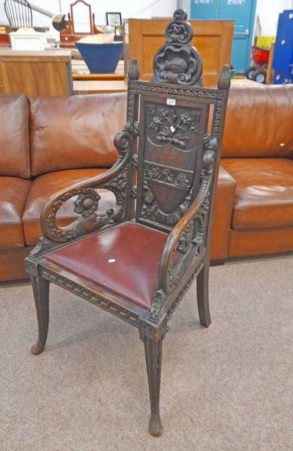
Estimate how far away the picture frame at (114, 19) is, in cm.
680.9
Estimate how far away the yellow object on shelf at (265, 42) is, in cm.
701.0
